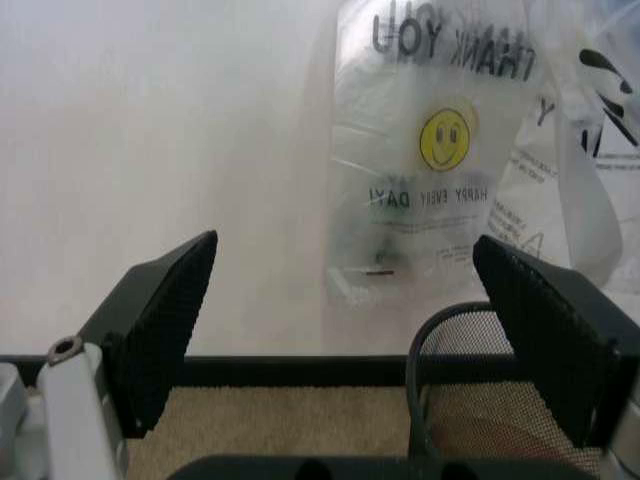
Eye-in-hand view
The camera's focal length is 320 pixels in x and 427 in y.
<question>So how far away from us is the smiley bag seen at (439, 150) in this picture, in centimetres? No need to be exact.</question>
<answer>About 44 cm from the camera.</answer>
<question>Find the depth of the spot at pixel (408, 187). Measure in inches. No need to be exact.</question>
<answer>Looks like 17 in.</answer>
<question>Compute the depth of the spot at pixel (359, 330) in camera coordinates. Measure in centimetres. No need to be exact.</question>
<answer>Around 59 cm.</answer>
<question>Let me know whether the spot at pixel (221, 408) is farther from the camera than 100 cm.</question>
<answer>no</answer>
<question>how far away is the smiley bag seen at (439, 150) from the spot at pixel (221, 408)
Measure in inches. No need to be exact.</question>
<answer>It's about 19 in.</answer>
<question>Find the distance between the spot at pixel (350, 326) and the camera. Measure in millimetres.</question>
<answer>The depth is 581 mm.</answer>
